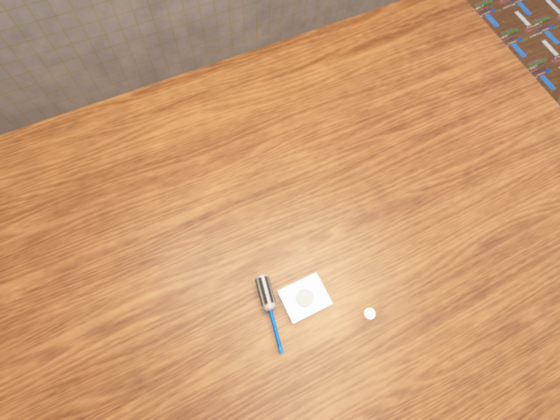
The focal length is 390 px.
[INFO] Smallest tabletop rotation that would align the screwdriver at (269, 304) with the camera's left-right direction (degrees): 74 degrees
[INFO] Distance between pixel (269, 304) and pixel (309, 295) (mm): 65 mm
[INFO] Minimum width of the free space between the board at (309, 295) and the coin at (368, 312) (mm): 53 mm
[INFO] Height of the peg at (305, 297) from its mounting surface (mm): 9 mm
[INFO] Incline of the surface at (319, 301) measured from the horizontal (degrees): 0 degrees
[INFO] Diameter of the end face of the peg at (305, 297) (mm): 29 mm
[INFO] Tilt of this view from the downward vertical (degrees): 22 degrees
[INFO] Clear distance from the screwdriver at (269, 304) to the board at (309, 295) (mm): 7 mm
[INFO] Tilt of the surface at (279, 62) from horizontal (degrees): 0 degrees
